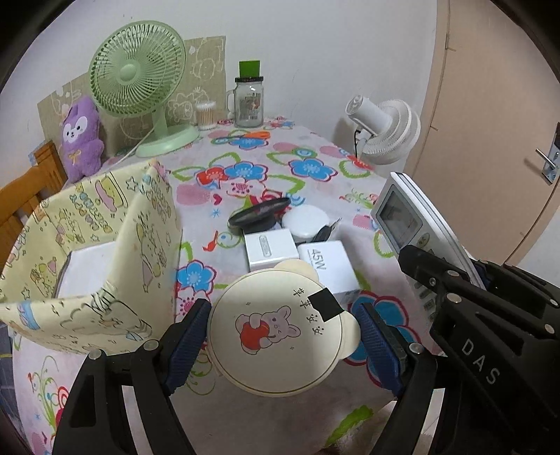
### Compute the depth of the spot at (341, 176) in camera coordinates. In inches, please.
Somewhere near 13.3in.

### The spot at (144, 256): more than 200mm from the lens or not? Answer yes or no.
No.

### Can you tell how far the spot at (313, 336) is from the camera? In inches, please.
4.0in from the camera.

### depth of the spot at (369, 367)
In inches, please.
It's 5.7in away.

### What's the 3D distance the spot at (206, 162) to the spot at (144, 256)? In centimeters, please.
Estimated: 28.8cm.

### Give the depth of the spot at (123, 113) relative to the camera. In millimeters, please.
286mm from the camera.

